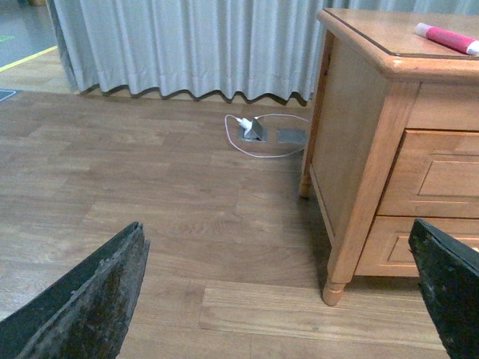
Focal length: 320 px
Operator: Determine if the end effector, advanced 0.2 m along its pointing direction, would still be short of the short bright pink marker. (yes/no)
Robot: Yes.
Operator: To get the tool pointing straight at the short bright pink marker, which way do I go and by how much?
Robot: 0.251 m to the right, 0.012 m up.
